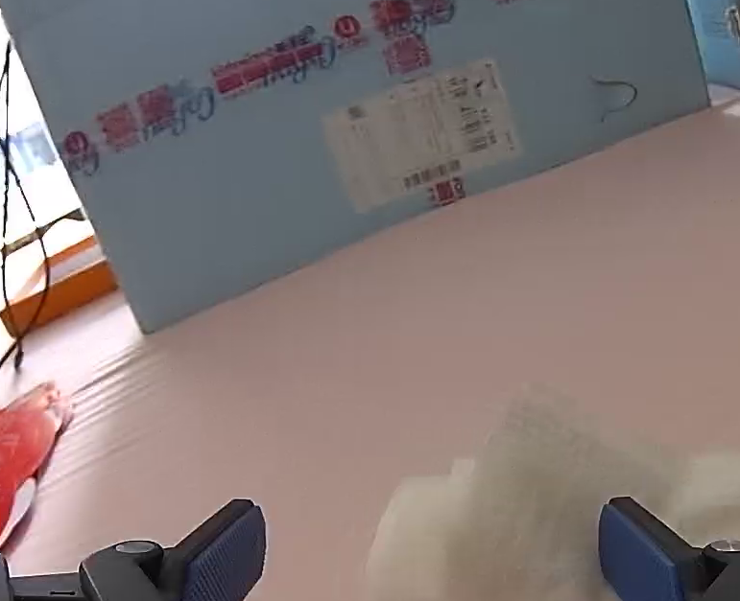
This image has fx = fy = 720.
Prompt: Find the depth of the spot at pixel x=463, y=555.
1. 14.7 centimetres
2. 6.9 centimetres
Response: 1

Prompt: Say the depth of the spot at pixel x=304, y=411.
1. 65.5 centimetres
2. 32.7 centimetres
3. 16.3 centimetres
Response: 2

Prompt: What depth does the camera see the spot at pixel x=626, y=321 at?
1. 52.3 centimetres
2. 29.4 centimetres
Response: 2

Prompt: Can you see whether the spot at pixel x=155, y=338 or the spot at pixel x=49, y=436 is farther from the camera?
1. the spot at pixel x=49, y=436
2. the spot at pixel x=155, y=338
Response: 2

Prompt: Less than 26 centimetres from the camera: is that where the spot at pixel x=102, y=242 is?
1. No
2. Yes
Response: 1

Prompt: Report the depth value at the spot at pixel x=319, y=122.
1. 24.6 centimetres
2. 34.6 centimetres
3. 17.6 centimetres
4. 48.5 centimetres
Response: 4

